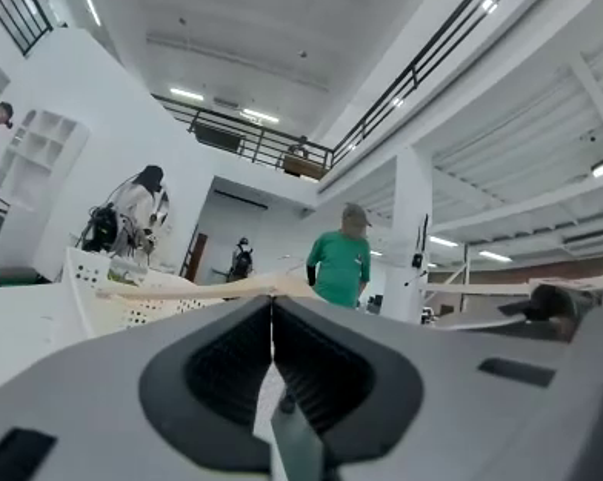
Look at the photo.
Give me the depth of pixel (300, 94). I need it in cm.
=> About 575.6 cm from the camera.
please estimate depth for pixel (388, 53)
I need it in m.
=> The camera is 3.242 m from pixel (388, 53).
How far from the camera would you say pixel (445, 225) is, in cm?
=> It's about 164.2 cm away.
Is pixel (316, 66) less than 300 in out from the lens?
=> Yes
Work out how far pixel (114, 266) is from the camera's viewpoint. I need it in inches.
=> Around 14.6 in.
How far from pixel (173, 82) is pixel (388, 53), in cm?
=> Straight line: 661.1 cm.
